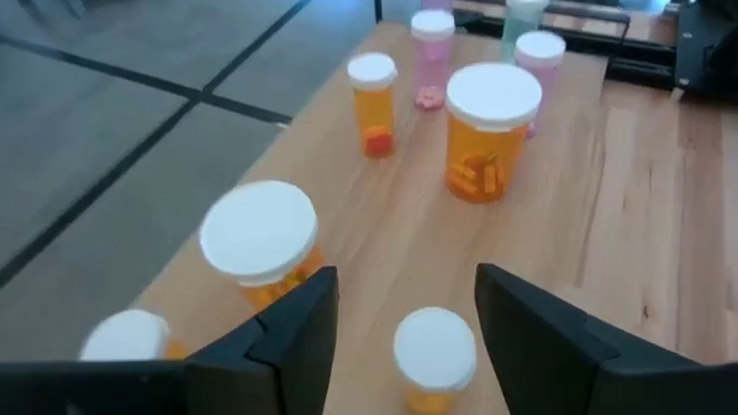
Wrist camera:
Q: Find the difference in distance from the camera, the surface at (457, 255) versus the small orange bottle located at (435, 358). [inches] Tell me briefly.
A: Around 3.6 inches deeper.
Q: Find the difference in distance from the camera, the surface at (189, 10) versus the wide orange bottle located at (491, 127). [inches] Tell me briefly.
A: Around 94.3 inches deeper.
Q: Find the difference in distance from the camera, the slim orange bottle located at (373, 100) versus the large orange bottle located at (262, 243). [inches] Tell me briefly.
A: Around 3.1 inches deeper.
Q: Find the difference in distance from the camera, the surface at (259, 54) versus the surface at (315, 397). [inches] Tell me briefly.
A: Around 82.8 inches deeper.
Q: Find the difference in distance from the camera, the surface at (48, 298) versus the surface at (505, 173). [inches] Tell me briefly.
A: Around 44.3 inches deeper.
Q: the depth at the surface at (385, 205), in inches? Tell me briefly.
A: Around 9.5 inches.
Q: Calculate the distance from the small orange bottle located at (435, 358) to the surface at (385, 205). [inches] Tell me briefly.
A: 5.0 inches or so.
